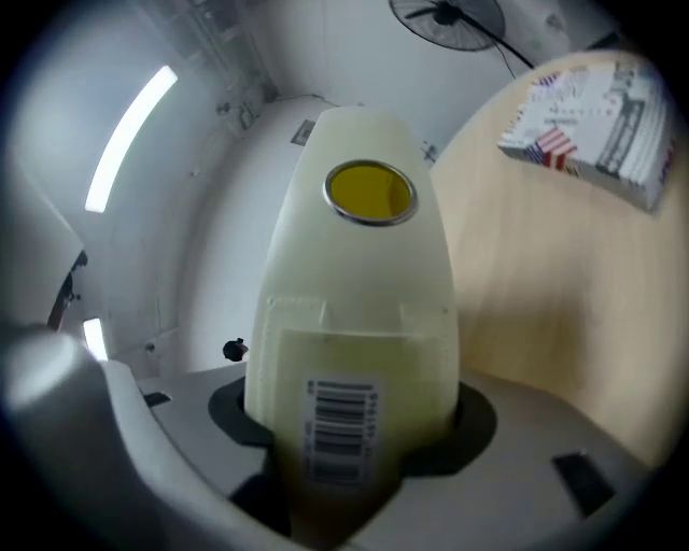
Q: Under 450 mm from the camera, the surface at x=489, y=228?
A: Yes
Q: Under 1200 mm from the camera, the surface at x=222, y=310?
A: No
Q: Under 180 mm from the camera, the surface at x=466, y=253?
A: No
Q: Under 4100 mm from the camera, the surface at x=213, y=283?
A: Yes
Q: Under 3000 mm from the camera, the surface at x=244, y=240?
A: Yes
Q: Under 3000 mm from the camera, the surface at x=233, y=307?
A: Yes
